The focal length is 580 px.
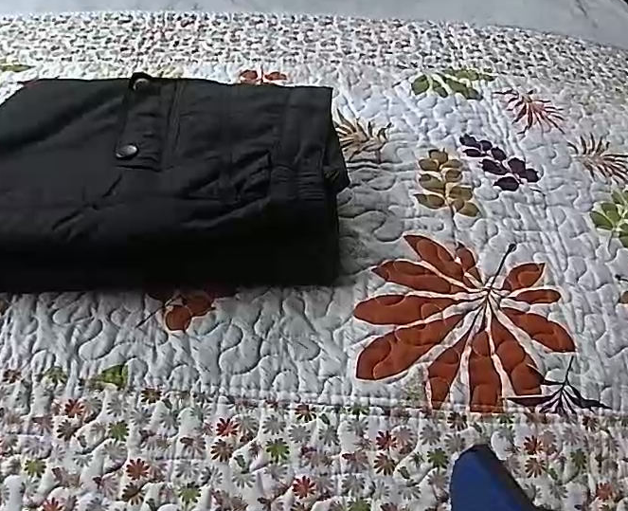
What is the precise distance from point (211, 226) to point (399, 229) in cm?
17.3

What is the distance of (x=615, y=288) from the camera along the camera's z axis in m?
0.45

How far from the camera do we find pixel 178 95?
49.5cm

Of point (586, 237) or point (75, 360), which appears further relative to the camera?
point (586, 237)

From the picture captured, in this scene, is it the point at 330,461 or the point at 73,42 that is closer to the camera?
the point at 330,461

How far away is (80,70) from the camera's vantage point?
2.275 ft

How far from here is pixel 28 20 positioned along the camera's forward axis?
0.80m

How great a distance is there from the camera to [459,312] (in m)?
0.43

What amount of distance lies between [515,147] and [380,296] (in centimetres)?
27.5

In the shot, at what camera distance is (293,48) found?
0.75 metres

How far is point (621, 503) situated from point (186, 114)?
451 millimetres

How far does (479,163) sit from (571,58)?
374 millimetres

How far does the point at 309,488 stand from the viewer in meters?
0.33

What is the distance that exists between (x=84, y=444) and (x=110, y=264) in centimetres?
12.8

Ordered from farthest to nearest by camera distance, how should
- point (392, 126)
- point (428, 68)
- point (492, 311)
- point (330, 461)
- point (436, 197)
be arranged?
1. point (428, 68)
2. point (392, 126)
3. point (436, 197)
4. point (492, 311)
5. point (330, 461)

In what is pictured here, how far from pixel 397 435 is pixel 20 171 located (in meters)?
0.34

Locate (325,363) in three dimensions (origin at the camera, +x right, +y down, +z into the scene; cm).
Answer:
(0.9, 7.3, 39.2)

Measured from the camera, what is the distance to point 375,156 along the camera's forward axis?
564 millimetres

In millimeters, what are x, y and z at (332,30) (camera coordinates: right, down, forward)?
(35, -324, 796)

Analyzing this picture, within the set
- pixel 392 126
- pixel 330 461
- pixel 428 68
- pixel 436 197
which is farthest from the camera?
pixel 428 68

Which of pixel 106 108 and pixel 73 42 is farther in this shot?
pixel 73 42

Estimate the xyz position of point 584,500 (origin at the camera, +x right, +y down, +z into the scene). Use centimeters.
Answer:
(18.1, 15.2, 32.3)

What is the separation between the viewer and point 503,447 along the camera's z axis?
0.35 m
